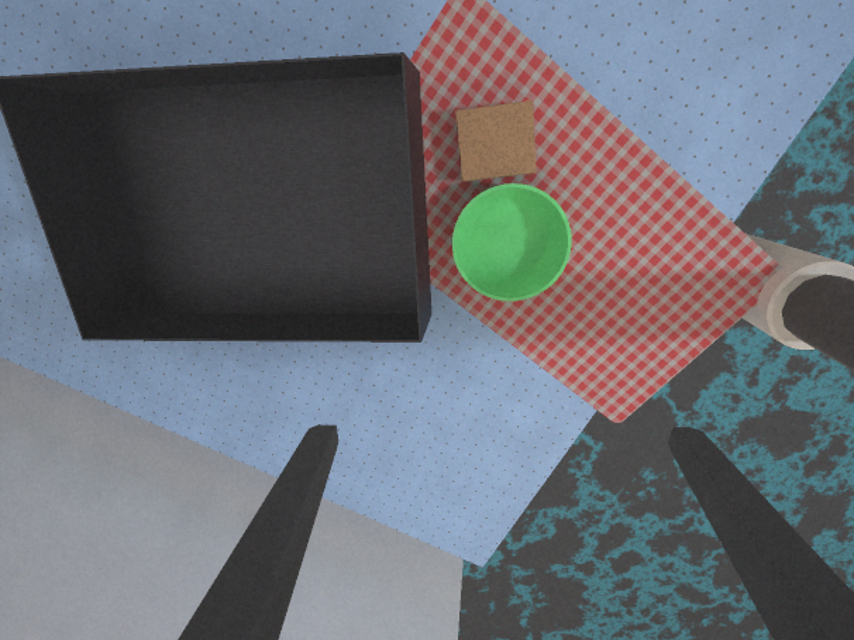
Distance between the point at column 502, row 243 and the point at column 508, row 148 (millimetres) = 92 millimeters
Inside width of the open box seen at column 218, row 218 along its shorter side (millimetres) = 230 millimeters
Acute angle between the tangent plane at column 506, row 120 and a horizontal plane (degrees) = 0 degrees
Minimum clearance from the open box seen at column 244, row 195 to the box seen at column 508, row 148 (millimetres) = 33 millimeters
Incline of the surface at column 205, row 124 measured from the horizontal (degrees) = 0 degrees
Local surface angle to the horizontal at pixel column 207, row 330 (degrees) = 90 degrees
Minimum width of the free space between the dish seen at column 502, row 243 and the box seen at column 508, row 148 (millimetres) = 8 millimeters
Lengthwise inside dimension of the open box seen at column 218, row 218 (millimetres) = 339 millimeters
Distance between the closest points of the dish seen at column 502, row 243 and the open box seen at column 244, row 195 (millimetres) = 28 millimeters
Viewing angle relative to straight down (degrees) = 23 degrees
